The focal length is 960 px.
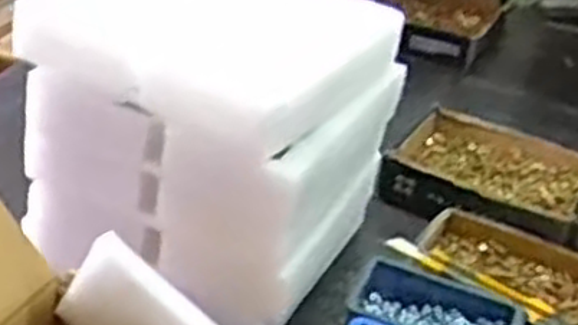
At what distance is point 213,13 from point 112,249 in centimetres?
27.2

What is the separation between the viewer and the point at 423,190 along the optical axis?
3.422ft

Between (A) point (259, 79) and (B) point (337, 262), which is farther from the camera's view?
(B) point (337, 262)

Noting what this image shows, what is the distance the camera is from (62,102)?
0.784m

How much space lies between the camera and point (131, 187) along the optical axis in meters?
0.799

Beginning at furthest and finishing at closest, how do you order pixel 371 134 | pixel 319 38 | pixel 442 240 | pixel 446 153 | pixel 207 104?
pixel 446 153
pixel 442 240
pixel 371 134
pixel 319 38
pixel 207 104

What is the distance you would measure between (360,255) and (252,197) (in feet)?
0.895

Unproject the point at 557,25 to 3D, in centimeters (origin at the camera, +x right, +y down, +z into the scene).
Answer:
(36.3, -18.6, 143.3)

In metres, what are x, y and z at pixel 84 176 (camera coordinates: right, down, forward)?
(-0.175, 0.011, 0.812)

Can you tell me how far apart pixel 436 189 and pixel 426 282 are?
0.154 metres

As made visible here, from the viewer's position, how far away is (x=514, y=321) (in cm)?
88.3

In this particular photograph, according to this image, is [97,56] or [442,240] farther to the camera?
[442,240]

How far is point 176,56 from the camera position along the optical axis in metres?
0.762

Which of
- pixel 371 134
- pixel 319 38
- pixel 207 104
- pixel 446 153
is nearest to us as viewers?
pixel 207 104

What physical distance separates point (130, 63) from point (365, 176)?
12.10 inches

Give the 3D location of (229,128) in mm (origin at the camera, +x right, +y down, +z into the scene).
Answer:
(-46, -26, 740)

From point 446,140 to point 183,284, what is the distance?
43.5 cm

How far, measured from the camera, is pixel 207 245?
0.800 m

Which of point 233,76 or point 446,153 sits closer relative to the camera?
point 233,76

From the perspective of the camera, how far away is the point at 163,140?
76.7 cm

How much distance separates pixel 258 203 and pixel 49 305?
180 millimetres

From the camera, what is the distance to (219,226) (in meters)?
0.786

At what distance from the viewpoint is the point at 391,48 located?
87.3 centimetres
